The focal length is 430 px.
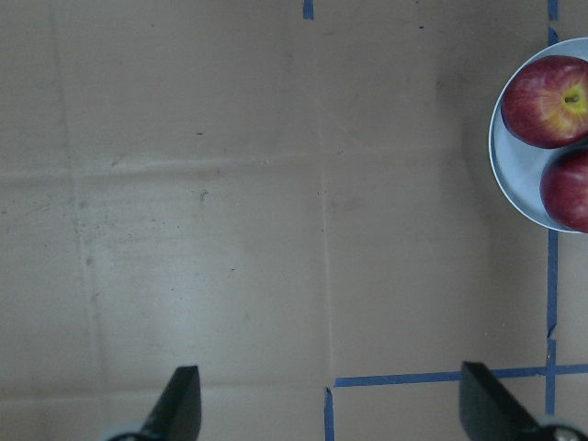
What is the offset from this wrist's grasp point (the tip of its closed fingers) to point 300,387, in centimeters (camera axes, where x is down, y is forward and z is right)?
(11.9, 29.2, -0.7)

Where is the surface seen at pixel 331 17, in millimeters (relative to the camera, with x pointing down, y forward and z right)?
(-197, 415, 34)

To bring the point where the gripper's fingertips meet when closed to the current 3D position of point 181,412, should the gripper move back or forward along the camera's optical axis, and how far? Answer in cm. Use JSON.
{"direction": "back", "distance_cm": 3.8}

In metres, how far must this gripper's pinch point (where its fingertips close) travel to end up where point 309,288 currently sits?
0.28

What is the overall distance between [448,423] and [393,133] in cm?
31.0

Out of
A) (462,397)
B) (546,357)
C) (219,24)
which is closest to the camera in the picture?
(462,397)

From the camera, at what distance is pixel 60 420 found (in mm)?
459

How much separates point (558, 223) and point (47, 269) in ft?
1.69

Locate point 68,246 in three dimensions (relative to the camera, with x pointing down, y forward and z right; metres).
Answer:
(0.027, 0.440, -0.234)

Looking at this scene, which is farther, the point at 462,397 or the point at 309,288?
the point at 309,288

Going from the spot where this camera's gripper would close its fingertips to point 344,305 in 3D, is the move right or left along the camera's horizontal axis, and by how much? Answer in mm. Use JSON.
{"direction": "right", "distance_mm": 38}

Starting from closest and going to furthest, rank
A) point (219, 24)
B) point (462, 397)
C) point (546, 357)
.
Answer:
point (462, 397) → point (219, 24) → point (546, 357)

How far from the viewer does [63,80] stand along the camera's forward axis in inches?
16.69

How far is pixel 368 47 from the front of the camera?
16.44 inches

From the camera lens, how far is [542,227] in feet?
1.42

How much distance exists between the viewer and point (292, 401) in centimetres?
45.3

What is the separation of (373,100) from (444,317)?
233 mm

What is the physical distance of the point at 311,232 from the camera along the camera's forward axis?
1.431 feet

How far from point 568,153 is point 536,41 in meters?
0.12

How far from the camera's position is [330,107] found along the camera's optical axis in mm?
424

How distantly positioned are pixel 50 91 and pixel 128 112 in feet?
0.27

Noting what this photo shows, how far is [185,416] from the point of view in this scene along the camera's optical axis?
12.7 centimetres

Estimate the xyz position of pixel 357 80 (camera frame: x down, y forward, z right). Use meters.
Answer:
(-0.138, 0.421, 0.061)

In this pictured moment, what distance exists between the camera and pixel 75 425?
0.46 meters

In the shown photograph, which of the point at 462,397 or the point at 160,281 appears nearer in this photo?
the point at 462,397

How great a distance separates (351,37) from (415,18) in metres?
0.06
